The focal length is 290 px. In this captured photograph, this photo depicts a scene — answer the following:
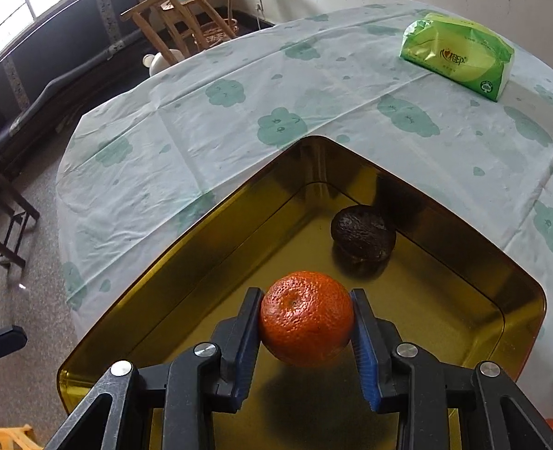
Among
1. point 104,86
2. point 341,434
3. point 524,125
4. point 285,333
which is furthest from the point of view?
point 104,86

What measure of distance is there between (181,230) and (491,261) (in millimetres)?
211

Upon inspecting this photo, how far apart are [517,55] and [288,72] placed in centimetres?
40.5

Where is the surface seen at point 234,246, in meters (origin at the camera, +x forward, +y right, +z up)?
(0.187, -0.028, -0.014)

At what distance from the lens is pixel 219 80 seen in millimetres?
321

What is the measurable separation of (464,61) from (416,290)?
0.874ft

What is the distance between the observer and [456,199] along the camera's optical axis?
7.23 inches

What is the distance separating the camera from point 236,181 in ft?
0.746

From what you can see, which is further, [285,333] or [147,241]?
[147,241]

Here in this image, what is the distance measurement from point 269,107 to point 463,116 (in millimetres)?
200

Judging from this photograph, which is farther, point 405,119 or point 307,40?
point 307,40

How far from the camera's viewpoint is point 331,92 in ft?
0.885

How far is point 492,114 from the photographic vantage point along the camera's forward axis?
22.2 centimetres

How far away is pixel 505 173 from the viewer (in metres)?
0.186

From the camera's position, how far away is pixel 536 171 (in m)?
0.180

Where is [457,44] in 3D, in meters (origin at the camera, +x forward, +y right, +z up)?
(0.224, 0.198, 0.206)

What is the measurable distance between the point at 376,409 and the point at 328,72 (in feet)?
1.062

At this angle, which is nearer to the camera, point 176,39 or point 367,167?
point 367,167

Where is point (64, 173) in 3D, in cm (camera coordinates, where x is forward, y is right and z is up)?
(29.1, -27.9, 6.5)

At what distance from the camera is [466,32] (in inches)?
8.25

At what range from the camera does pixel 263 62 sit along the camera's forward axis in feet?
1.076

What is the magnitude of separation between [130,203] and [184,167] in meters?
0.061

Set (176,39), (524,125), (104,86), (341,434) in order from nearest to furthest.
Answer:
(341,434)
(524,125)
(176,39)
(104,86)
